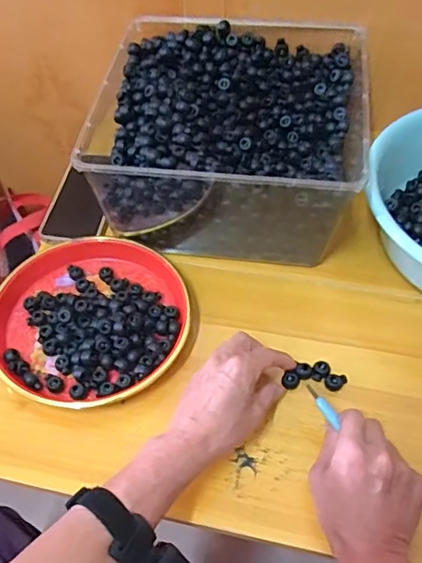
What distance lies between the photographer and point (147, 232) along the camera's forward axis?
0.638 metres

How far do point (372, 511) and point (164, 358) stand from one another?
0.242 m

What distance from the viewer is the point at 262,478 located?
0.495 m

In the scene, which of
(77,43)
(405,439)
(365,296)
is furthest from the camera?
(77,43)

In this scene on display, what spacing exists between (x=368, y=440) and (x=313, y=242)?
0.234m

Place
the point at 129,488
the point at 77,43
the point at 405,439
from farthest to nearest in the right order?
the point at 77,43 → the point at 405,439 → the point at 129,488

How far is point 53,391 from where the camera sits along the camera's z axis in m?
0.537

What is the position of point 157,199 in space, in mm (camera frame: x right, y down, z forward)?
(-57, -85, 576)

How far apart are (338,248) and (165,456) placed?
0.354 m

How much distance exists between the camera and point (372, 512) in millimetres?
422

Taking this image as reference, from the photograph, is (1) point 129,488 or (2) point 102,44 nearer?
(1) point 129,488

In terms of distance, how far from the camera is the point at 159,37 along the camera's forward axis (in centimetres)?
68.3

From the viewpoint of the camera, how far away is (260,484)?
1.617 feet

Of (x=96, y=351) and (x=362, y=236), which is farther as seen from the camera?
(x=362, y=236)

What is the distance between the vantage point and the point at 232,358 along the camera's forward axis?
480mm

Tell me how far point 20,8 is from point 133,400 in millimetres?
569

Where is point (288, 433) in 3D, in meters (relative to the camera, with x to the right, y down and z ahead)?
(0.077, 0.150, 0.523)

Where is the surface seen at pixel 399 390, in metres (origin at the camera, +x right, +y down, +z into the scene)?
(0.193, 0.112, 0.553)

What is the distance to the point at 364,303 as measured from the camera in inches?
24.75

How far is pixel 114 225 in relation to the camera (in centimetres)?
63.5

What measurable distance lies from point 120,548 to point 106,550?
0.041 feet

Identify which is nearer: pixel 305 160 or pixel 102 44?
pixel 305 160

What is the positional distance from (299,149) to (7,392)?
43.6cm
